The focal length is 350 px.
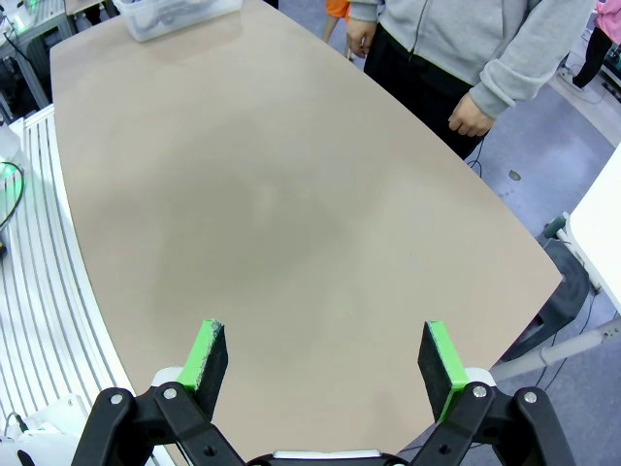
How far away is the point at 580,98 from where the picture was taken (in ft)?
8.04

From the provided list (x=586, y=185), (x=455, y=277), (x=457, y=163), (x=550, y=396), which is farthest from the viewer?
(x=586, y=185)

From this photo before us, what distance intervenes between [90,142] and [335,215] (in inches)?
17.74

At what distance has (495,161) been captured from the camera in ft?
6.05

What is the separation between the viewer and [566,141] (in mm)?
2052

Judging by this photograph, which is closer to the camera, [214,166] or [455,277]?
[455,277]

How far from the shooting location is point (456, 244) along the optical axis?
1.570 ft

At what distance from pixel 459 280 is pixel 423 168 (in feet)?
0.64

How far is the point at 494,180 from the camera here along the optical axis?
176.8cm

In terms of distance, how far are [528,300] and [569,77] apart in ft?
12.00

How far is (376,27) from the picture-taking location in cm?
79.4

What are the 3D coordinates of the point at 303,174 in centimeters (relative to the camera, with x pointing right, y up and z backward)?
(-1.4, 9.8, -51.4)

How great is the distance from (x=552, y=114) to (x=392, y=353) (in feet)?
9.20

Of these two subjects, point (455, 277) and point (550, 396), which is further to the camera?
point (550, 396)

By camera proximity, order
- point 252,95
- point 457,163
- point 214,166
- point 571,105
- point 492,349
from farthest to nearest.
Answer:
point 571,105 → point 252,95 → point 457,163 → point 214,166 → point 492,349

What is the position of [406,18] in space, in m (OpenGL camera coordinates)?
(0.215, 0.508, -0.674)

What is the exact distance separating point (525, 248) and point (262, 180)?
0.42m

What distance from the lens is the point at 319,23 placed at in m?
2.43

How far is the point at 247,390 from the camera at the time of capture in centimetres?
36.5

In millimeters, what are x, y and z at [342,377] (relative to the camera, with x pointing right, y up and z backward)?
(34, -157, -381)

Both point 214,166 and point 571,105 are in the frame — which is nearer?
point 214,166

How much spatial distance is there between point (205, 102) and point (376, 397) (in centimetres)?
54.7

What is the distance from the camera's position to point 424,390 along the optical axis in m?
0.38
